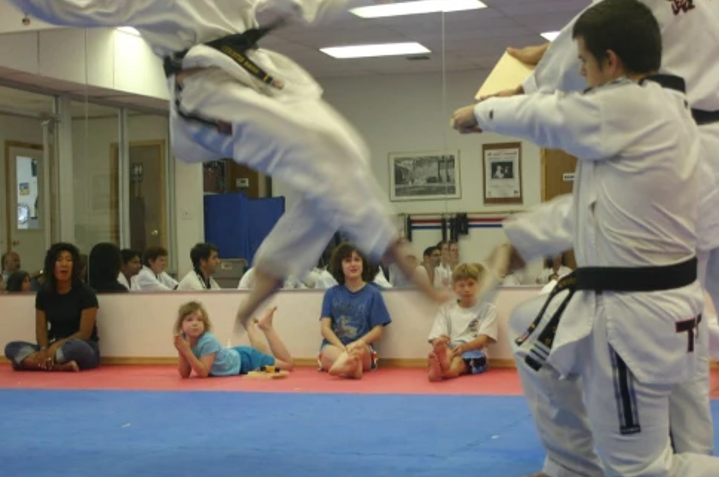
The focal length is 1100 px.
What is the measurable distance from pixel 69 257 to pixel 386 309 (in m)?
2.70

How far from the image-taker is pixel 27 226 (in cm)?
1015

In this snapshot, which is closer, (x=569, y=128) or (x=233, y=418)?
(x=569, y=128)

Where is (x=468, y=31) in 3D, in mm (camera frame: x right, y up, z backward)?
(832, 1573, -8344)

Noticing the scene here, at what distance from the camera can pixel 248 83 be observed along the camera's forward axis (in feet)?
11.8

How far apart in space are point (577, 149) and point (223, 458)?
7.14 feet

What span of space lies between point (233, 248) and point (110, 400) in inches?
91.0

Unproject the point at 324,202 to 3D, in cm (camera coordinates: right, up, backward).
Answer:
(-11, 11, -352)

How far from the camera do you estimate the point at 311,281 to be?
8.81m

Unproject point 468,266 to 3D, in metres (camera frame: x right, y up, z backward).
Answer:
(0.75, -0.19, -7.61)

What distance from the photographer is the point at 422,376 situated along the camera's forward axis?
771 centimetres

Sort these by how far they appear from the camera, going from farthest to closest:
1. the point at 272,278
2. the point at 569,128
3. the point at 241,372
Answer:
the point at 241,372 > the point at 272,278 > the point at 569,128

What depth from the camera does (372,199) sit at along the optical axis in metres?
3.50

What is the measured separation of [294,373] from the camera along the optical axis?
8159mm

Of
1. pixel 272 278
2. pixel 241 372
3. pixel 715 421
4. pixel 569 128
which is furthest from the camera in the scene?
pixel 241 372

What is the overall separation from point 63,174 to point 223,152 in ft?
21.4

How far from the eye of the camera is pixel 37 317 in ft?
30.1

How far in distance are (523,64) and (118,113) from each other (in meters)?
6.28

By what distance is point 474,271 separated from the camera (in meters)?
7.53

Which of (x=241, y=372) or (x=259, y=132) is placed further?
(x=241, y=372)

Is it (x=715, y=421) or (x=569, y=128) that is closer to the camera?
(x=569, y=128)

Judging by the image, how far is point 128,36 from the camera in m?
9.51

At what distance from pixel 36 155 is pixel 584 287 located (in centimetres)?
764
